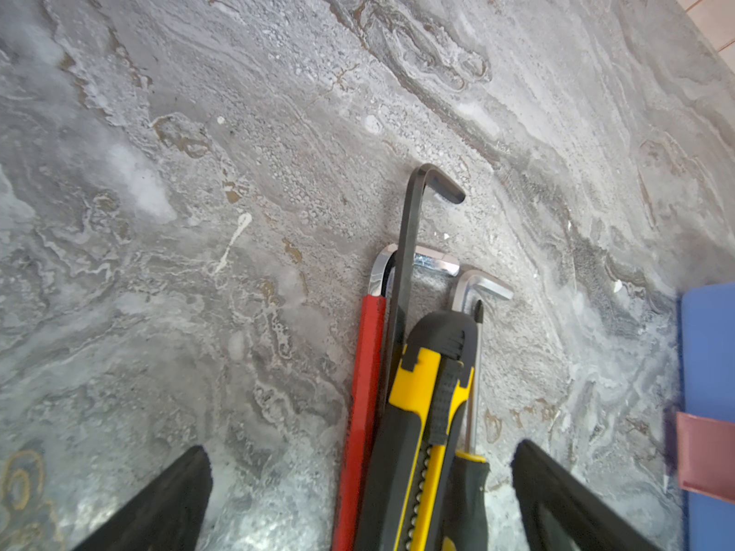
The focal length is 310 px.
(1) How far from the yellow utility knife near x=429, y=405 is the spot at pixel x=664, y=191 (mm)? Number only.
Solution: 324
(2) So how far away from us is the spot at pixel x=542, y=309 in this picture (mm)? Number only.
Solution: 204
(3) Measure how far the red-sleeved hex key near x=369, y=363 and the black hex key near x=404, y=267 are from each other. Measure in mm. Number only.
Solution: 45
